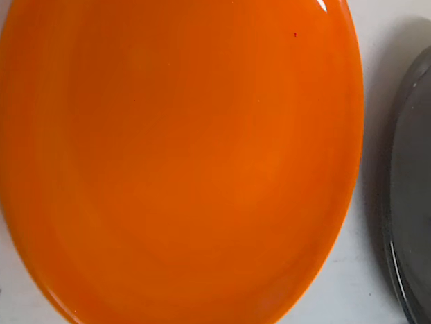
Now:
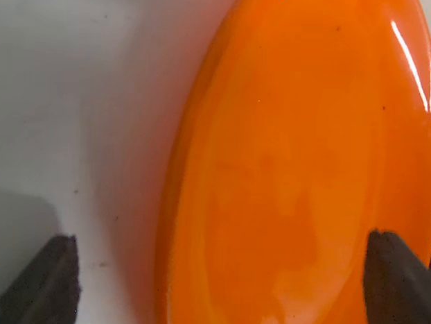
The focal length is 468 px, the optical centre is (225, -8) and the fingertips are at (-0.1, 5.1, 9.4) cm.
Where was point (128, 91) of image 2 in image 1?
out of view
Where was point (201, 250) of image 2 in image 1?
[61, 138]
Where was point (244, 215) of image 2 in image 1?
[115, 116]
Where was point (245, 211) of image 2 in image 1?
[116, 113]
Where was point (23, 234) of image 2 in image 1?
out of view
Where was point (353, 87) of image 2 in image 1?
out of view
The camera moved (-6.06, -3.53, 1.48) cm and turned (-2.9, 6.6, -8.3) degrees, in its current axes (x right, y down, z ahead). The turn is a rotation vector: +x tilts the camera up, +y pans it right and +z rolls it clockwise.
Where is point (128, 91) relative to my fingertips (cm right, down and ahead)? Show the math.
In image 1: out of view, so can't triangulate
Depth by eye ≈ 11.0 cm
Right of the camera = (x - centre x) × depth / focal length = (128 - 225) × 11.0 / 468 = -2.3 cm
Down from the camera = (y - centre y) × depth / focal length = (91 - (-8)) × 11.0 / 468 = 2.3 cm
From the fingertips = (right, down, depth) - fingertips = (-2.3, 2.3, 11.0) - (-0.1, 5.1, 9.4) = (-2.2, -2.8, 1.6) cm
Between the fingers? no
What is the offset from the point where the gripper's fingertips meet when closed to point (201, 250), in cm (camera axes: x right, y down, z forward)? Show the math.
In image 1: (61, 138)
Lens distortion: small
Without the rotation = (61, 138) rotated by (2.9, -6.6, 8.3) degrees = (-18, 89)
Shift in x = -18 - 201 = -219 px
Pixels from centre = -18 - 225 = -243 px
Depth = (focal length × move right - pixels from centre × move ahead) / shift = (468 × (-6.06) - (-243) × 1.48) / (-219) = (-2836.08 - (-359.64)) / (-219) = -2476.44 / (-219) = 11.3 cm
Right of the camera ≈ -0.6 cm
Down from the camera ≈ 5.8 cm
From the fingertips = (right, down, depth) - fingertips = (-0.6, 5.8, 11.3) - (-0.1, 5.1, 9.4) = (-0.5, 0.7, 1.9) cm
Between the fingers? maybe
